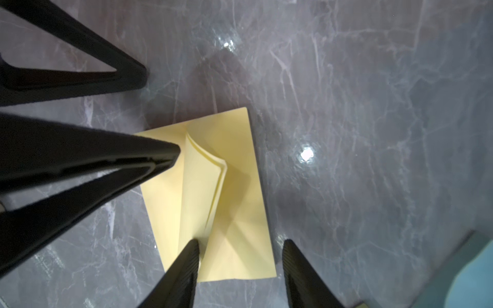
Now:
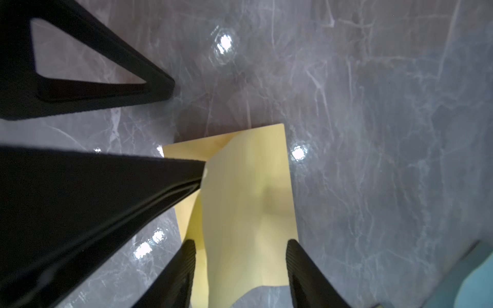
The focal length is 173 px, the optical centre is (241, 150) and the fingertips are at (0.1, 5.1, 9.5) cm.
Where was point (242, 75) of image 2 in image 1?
[206, 61]
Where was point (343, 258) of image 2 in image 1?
[320, 251]
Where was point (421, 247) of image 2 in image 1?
[407, 239]
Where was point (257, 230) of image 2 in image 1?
[225, 221]
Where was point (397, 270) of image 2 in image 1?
[381, 264]
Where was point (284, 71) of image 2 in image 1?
[247, 54]
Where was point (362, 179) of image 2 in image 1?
[336, 164]
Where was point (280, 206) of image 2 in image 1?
[248, 194]
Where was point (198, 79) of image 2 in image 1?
[163, 67]
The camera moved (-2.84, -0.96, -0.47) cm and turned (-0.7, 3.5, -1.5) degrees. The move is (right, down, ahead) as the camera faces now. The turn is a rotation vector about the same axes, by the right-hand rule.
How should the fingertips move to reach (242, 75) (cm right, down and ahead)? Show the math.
Match in image 1: (206, 61)
Lens distortion: small
Corrected for the turn = (206, 61) rotated by (0.7, -3.5, 1.5) degrees = (197, 56)
Disparity in x = 197 - 242 = -45 px
Pixels from centre = 197 - 241 = -44 px
Depth = (focal length * move right - pixels from centre * move ahead) / disparity = (173 * (-2.84) - (-44) * (-0.47)) / (-45) = (-491.32 - 20.68) / (-45) = -512 / (-45) = 11.4 cm
Right of the camera ≈ 0.1 cm
Down from the camera ≈ -4.6 cm
From the fingertips = (right, down, depth) - fingertips = (0.1, -4.6, 11.4) - (0.1, 5.1, 9.5) = (0.0, -9.7, 1.9) cm
Between the fingers? no
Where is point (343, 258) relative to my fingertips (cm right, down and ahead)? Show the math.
Match in image 1: (320, 251)
Lens distortion: small
Corrected for the turn = (320, 251) rotated by (0.7, -3.5, 1.5) degrees = (305, 248)
Disparity in x = 305 - 343 = -38 px
Pixels from centre = 305 - 241 = 64 px
Depth = (focal length * move right - pixels from centre * move ahead) / disparity = (173 * (-2.84) - 64 * (-0.47)) / (-38) = (-491.32 - (-30.08)) / (-38) = -461.24 / (-38) = 12.1 cm
Right of the camera ≈ 7.2 cm
Down from the camera ≈ 7.1 cm
From the fingertips = (right, down, depth) - fingertips = (7.2, 7.1, 12.1) - (0.1, 5.1, 9.5) = (7.1, 2.0, 2.6) cm
Between the fingers? no
